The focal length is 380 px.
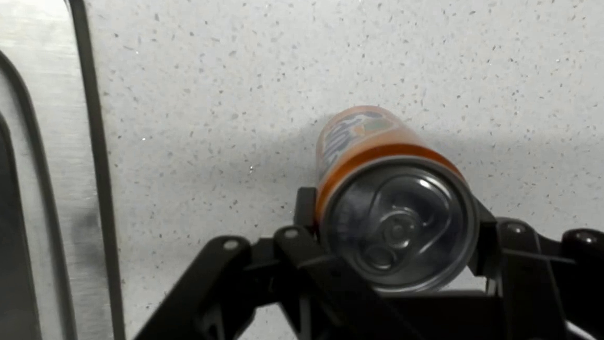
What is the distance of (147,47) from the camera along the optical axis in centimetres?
21.6

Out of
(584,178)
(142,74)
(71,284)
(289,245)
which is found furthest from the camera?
(584,178)

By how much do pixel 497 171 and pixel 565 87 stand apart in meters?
0.076

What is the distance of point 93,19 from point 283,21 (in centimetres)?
10.3

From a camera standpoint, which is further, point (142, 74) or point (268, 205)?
point (268, 205)

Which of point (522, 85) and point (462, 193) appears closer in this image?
point (462, 193)

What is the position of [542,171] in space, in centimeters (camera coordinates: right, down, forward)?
(18.2, 0.1, 28.5)

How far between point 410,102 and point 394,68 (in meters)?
0.025

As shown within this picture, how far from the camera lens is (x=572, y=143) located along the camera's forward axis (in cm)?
28.3

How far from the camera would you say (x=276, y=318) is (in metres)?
0.279

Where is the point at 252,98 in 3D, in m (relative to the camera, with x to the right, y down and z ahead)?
(-0.030, -0.044, 0.233)

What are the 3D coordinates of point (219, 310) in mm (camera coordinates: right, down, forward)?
(-22, 37, 102)

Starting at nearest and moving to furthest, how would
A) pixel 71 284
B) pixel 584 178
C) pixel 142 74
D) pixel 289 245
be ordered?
pixel 289 245 < pixel 142 74 < pixel 71 284 < pixel 584 178

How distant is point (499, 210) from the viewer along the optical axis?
288 millimetres

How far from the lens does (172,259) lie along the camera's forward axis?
25.3 cm

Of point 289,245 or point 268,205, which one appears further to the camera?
point 268,205

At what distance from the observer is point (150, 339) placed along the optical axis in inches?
3.21

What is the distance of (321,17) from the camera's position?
228 millimetres

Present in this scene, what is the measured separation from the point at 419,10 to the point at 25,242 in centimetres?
28.2

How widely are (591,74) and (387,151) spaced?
230 mm

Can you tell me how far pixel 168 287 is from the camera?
258 millimetres

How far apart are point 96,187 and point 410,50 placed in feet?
0.693

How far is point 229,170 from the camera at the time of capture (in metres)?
0.243
